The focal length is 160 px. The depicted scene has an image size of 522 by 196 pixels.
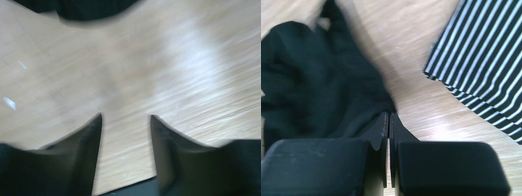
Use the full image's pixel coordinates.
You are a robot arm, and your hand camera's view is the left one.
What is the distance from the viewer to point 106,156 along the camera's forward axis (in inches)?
11.48

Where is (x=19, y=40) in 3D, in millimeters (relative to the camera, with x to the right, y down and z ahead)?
(-175, -92, 249)

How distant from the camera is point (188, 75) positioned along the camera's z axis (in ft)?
0.818

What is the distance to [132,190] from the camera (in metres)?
0.303

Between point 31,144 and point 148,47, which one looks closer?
point 148,47

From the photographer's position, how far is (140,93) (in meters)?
0.261

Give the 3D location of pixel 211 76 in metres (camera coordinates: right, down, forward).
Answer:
(0.126, -0.035, 0.248)

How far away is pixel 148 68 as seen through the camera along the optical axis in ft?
0.821

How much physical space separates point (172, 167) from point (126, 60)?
19.8 cm

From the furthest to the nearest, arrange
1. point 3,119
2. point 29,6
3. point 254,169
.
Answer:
point 3,119, point 29,6, point 254,169

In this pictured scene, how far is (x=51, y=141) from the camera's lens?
11.41 inches

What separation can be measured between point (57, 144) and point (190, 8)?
24.3 centimetres

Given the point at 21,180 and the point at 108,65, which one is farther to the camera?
the point at 108,65

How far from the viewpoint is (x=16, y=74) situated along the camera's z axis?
10.34 inches

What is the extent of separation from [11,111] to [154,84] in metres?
0.254

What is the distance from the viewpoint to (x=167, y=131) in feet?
0.339

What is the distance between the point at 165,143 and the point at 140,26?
198 millimetres
